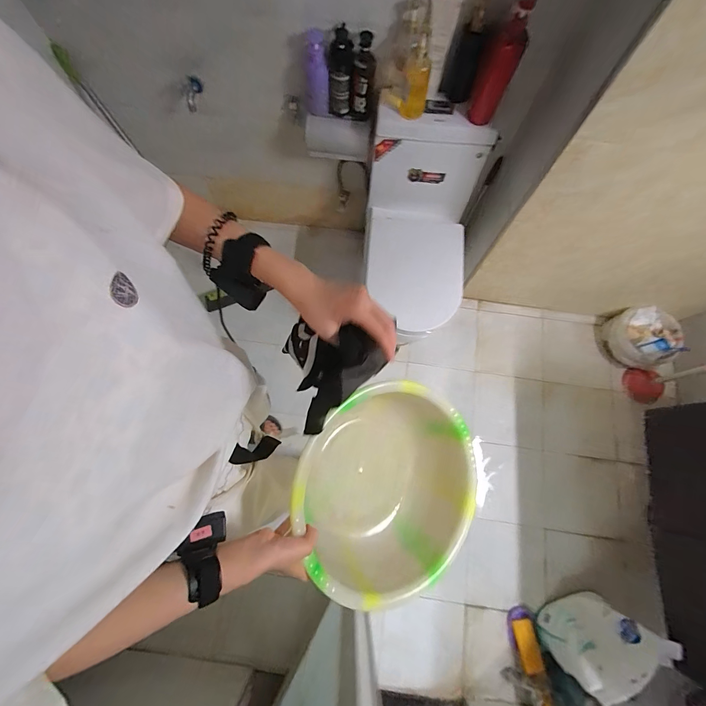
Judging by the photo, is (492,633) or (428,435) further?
(492,633)

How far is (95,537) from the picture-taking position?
230 millimetres

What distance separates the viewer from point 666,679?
3.821ft

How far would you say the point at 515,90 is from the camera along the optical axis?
1.059 meters

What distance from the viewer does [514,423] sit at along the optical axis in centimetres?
145.6

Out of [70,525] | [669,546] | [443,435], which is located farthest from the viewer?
[669,546]

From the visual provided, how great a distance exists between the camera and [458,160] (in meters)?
1.042

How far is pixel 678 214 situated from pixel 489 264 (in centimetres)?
55.7

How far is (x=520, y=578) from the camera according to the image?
1.278m

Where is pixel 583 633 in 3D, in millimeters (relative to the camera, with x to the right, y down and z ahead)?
(731, 888, 1074)

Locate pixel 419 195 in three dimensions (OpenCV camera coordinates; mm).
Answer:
(234, -558, 1200)

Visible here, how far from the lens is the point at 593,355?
149.0cm

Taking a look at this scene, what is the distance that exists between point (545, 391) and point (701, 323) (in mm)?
608

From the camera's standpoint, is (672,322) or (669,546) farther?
(672,322)

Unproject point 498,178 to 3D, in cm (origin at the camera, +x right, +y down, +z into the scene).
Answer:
(52.1, -62.5, 121.4)

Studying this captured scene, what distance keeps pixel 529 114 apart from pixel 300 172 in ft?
2.693

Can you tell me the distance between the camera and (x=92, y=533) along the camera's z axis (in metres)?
0.227

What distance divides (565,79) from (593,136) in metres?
0.337

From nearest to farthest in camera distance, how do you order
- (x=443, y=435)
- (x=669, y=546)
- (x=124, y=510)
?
(x=124, y=510)
(x=443, y=435)
(x=669, y=546)

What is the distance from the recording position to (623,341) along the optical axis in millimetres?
1403

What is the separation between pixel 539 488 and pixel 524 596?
39.1cm

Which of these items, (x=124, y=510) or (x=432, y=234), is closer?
(x=124, y=510)

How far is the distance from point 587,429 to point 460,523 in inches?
43.26
